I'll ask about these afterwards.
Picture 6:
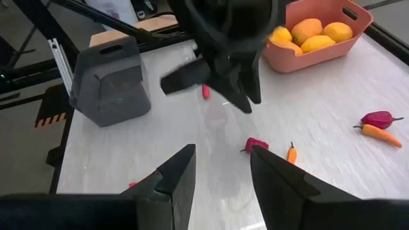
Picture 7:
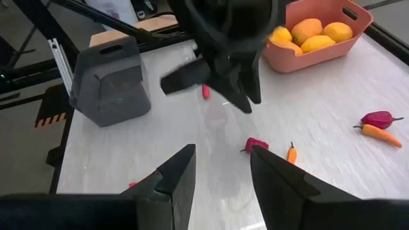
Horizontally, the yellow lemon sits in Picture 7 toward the right.
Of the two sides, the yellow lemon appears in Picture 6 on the right.
